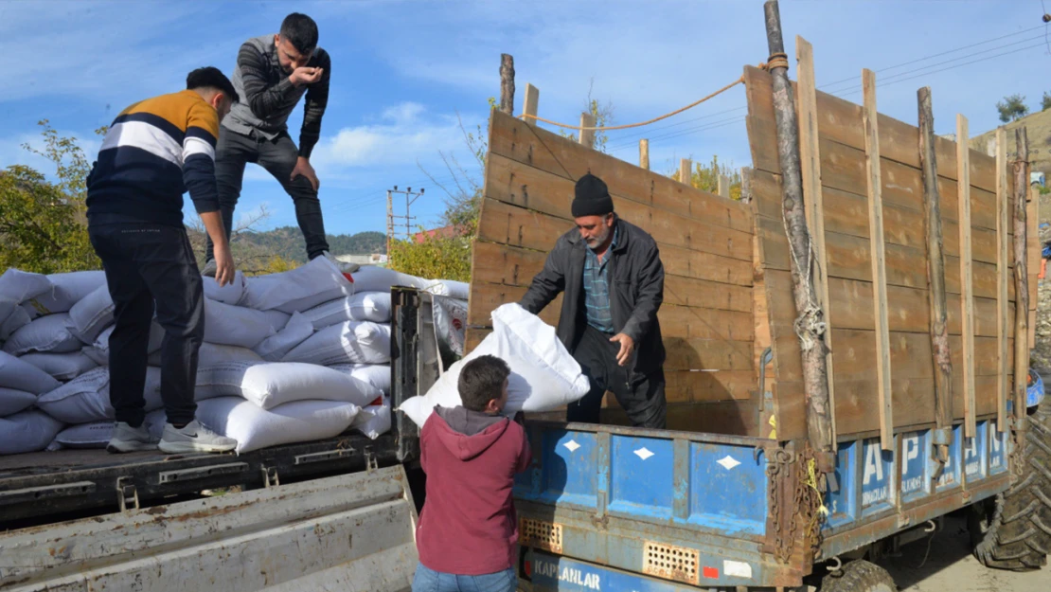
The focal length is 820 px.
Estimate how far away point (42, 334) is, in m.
3.87
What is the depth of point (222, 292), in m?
4.23
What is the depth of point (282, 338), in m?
4.37
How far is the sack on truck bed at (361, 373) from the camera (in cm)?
425.8
